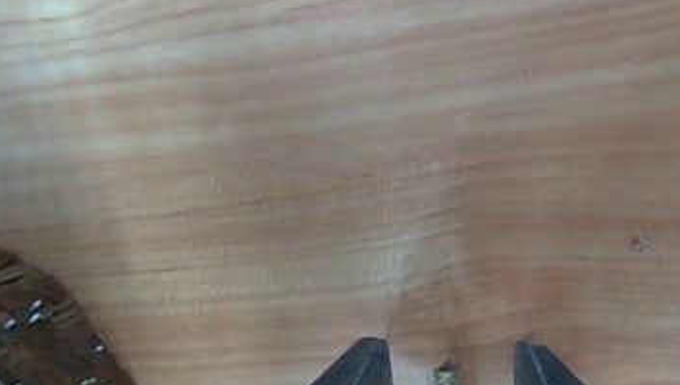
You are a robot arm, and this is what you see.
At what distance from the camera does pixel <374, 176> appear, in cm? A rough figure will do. 15
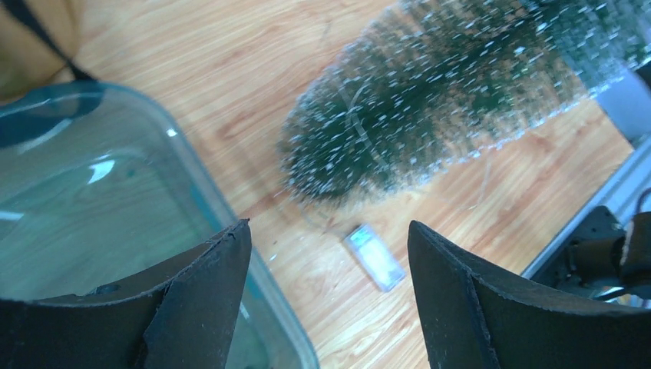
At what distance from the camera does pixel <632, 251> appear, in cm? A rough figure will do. 36
